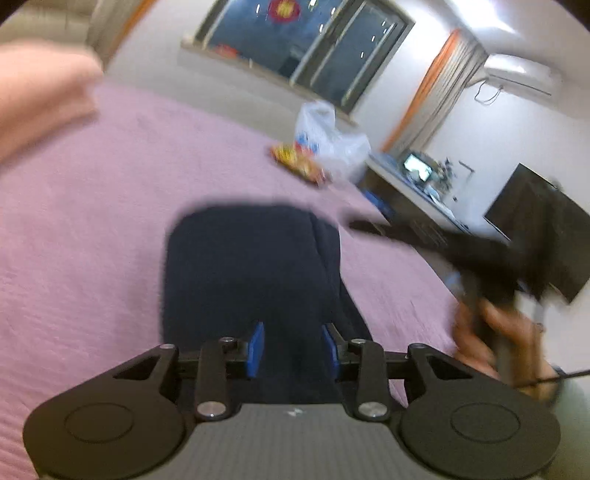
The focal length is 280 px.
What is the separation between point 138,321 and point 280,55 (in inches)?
88.26

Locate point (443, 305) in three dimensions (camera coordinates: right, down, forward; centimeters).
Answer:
(42.2, 12.4, 67.3)

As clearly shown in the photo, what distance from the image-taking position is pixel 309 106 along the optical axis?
123.0cm

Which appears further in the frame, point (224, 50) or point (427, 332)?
point (224, 50)

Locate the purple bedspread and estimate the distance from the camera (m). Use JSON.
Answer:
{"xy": [93, 228], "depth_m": 0.287}

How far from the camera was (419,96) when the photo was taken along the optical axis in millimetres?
1979

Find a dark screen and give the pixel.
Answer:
(541, 228)

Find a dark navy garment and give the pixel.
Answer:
(251, 273)

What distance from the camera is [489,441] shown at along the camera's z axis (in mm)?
38

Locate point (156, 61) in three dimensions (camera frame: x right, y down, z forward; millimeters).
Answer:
(-983, -1451, 1439)

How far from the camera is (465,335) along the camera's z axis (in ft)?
0.632

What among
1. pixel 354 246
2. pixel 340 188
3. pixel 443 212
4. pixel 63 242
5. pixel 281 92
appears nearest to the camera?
pixel 63 242

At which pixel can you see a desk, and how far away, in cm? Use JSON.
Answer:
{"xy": [417, 185], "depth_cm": 188.6}

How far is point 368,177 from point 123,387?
258.3 cm

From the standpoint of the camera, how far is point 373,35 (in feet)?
5.560

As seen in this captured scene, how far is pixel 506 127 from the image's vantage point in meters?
1.564

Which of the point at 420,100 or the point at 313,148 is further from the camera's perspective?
the point at 420,100

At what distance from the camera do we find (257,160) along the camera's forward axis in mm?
913

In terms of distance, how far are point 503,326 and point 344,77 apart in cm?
241.3

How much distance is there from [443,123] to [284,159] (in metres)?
2.085

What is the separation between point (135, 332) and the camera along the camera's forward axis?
0.716 feet
